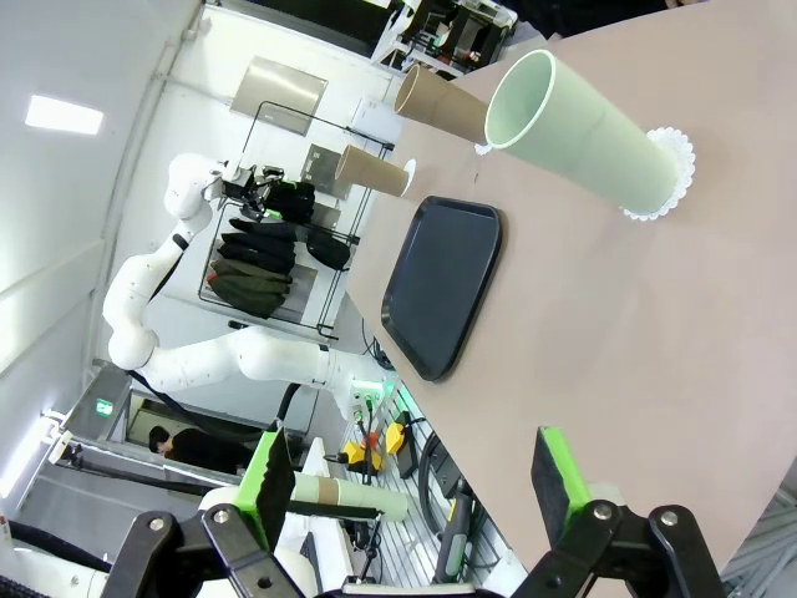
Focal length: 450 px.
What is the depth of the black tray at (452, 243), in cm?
70.7
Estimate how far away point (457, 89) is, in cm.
63.1
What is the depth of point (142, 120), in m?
3.414
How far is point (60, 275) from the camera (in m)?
2.722
